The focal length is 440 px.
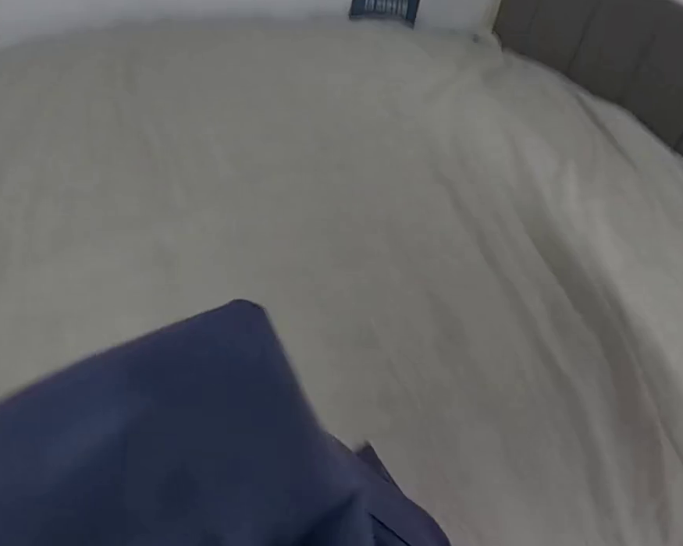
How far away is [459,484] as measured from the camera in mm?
198

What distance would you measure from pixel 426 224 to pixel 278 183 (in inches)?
4.61

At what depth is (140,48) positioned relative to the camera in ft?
1.918

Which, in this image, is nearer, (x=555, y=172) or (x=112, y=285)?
(x=112, y=285)

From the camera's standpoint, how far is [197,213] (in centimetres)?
30.2

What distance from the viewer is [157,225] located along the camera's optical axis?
11.29 inches

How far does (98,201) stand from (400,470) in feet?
0.895

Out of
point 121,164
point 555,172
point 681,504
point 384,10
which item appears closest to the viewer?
point 681,504

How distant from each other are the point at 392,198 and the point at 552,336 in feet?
0.529

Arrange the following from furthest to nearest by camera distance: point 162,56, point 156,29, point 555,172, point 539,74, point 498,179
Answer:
point 539,74 > point 156,29 > point 162,56 > point 555,172 > point 498,179

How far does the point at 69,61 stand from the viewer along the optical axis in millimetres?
539

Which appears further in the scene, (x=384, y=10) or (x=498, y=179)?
(x=384, y=10)

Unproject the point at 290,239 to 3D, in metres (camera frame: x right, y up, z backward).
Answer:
(-0.034, 0.023, -0.299)

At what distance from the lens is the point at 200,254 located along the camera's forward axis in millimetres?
274

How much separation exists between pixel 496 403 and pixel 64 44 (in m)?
0.828

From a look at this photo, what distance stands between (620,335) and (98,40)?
2.741 feet

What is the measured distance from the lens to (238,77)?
19.76 inches

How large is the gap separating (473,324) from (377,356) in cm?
7.4

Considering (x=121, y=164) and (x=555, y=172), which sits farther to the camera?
(x=555, y=172)

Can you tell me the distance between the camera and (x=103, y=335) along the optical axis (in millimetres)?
218

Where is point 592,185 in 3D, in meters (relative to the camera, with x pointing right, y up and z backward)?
(0.289, 0.117, -0.472)

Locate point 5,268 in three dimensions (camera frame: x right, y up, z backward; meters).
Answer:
(-0.213, 0.016, -0.236)

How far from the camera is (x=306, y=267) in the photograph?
0.282m
